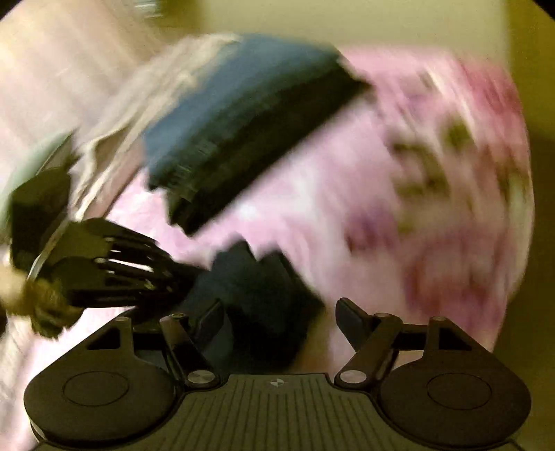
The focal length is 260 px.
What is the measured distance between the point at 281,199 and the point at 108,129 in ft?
1.853

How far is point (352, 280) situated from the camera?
22.0cm

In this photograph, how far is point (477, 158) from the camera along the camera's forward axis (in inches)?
8.38

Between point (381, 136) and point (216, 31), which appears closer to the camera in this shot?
point (381, 136)

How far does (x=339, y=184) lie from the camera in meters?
0.284

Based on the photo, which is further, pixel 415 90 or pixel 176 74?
pixel 176 74

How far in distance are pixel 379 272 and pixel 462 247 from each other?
0.081 m

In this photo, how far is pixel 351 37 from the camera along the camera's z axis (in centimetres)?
83.2

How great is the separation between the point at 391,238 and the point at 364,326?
0.154 meters

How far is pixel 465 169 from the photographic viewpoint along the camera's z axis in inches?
8.47

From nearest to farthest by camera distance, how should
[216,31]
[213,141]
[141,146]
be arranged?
[213,141] < [141,146] < [216,31]

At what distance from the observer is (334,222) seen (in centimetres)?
26.0

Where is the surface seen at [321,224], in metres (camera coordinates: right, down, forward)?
(0.047, -0.015, 0.267)

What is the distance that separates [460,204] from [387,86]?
0.252 meters

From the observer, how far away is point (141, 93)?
581 millimetres

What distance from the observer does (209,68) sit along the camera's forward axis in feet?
2.158

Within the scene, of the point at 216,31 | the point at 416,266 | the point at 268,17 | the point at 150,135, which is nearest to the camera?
the point at 416,266

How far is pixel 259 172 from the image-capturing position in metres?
0.327

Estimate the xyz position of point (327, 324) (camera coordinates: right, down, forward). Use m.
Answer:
(0.044, 0.071, 0.208)

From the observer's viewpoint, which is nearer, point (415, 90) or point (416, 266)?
point (416, 266)

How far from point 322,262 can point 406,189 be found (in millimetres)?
116

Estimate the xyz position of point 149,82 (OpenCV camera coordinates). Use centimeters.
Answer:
(-36.8, -46.0, 59.2)
